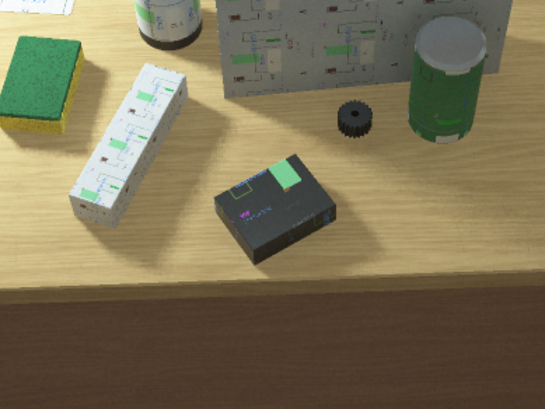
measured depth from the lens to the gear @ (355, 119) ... 1212 mm
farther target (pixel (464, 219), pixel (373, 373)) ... Pixel (373, 373)
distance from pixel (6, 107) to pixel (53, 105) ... 47 mm
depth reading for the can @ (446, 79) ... 1126 mm
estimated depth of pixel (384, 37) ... 1195 mm
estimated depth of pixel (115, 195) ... 1149 mm
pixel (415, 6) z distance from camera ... 1161 mm
